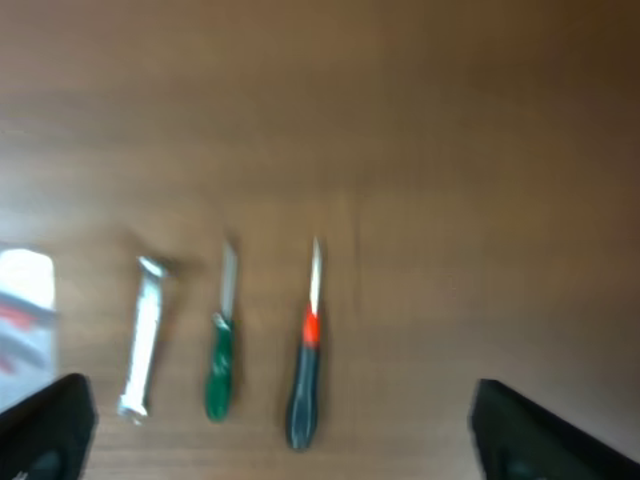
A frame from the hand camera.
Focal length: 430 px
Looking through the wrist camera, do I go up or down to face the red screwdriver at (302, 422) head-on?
down
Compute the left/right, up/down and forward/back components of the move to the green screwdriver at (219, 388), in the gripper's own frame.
4.4 cm left, then 14.9 cm down, then 15.9 cm forward
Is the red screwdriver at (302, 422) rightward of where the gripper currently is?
yes
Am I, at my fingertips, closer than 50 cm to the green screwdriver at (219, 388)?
yes
